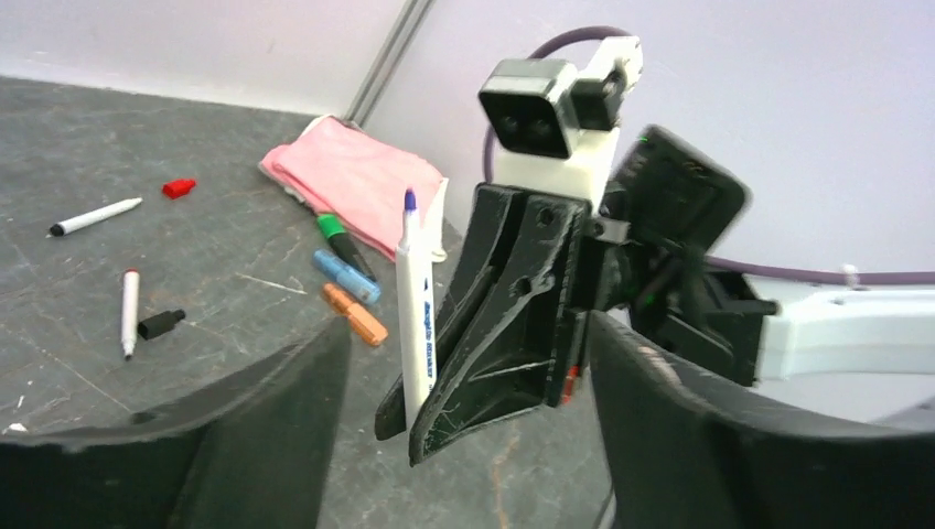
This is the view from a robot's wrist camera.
How much space is there between your fingertips and the orange marker at (368, 327)? Answer: The orange marker at (368, 327) sits 35.8 cm from the gripper's fingertips.
How much space is there between your fingertips and the thin white-barrelled pen at (101, 214)? Answer: The thin white-barrelled pen at (101, 214) sits 41.3 cm from the gripper's fingertips.
How much space is there between your fingertips and the blue marker at (339, 270)? Answer: The blue marker at (339, 270) sits 40.0 cm from the gripper's fingertips.
